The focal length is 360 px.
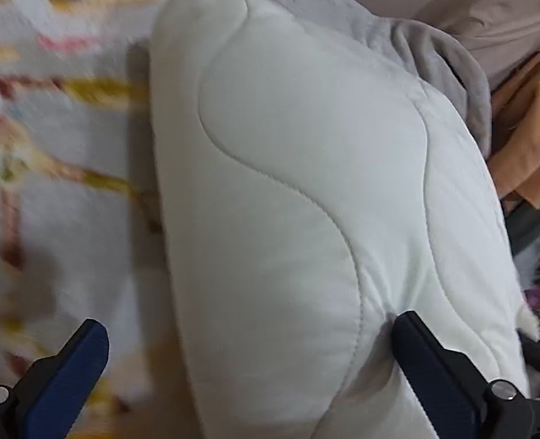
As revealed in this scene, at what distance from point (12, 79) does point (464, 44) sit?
2.420ft

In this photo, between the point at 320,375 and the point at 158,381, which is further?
the point at 158,381

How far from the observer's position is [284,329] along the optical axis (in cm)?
11.6

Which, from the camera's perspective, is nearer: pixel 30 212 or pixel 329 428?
pixel 329 428

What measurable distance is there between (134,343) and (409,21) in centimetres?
71.1

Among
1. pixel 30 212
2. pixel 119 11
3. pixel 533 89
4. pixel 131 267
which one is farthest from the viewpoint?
pixel 533 89

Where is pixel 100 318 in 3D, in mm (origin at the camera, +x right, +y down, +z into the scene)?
(-78, 46, 148)

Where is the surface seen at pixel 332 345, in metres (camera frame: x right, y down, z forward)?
(0.021, 0.042, 0.113)

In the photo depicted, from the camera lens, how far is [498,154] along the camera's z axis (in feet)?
2.41

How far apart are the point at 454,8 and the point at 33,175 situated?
756mm

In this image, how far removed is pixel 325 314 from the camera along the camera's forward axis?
0.12 meters

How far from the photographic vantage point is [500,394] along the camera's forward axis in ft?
0.22

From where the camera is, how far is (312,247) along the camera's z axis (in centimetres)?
12.4

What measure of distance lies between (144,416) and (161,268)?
76 millimetres

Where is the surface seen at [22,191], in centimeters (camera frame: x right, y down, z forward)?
(-12.1, -1.4, 14.4)

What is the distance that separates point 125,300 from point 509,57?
0.87 m

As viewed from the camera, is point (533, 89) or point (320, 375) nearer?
point (320, 375)

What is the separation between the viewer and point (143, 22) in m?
0.24

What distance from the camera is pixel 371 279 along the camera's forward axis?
122 millimetres

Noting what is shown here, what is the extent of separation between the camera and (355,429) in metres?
0.11

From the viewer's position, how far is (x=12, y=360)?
0.373ft

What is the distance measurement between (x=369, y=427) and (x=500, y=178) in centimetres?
81.2

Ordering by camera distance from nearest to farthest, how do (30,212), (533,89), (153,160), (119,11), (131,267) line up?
1. (30,212)
2. (131,267)
3. (153,160)
4. (119,11)
5. (533,89)
